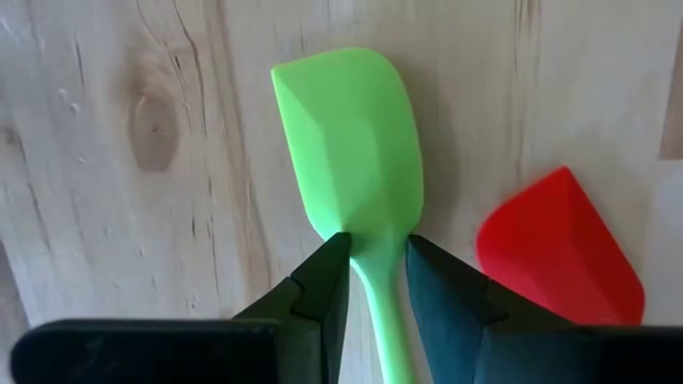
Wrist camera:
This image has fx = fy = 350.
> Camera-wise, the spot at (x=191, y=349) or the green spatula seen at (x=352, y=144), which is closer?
The spot at (x=191, y=349).
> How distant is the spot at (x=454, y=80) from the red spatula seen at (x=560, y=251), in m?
Around 0.060 m, point to point.
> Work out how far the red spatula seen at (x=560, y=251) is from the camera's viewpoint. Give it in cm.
The depth is 10.2 cm.
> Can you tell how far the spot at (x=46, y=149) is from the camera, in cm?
It's roughly 11.3 cm from the lens.
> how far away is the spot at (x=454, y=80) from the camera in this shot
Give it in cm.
Around 9.6 cm.
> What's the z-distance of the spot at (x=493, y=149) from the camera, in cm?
Its depth is about 10.0 cm.
